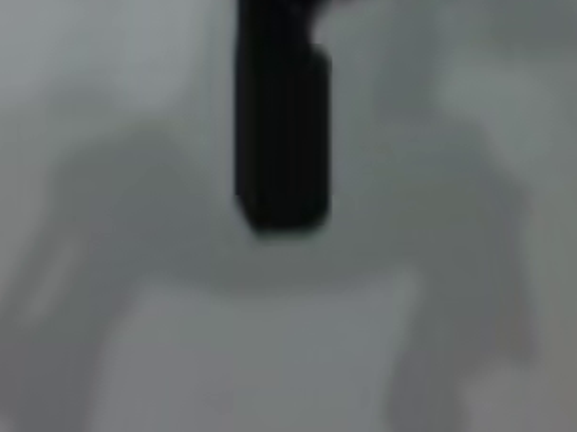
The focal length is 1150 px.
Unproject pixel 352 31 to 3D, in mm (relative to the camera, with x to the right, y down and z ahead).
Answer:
(15, -43, 265)

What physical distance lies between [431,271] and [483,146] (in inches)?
1.28

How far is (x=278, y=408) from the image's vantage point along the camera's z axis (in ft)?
0.757

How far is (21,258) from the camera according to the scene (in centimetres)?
24.2

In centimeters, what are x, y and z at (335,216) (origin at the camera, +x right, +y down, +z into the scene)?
(1.0, 0.0, 24.7)

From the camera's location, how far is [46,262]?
0.794 ft

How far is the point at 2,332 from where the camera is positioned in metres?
0.236

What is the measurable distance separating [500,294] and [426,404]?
0.029m

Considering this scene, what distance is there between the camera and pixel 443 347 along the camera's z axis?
236mm

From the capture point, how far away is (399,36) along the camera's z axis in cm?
26.5

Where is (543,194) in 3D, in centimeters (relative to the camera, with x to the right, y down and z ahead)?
(5.6, -0.5, 25.0)

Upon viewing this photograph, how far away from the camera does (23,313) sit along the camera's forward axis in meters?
0.237

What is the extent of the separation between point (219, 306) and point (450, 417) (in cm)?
5.2

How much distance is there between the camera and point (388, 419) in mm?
230

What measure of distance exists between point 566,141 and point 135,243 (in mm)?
98

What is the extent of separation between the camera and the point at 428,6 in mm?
268

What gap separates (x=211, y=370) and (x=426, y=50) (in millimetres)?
89
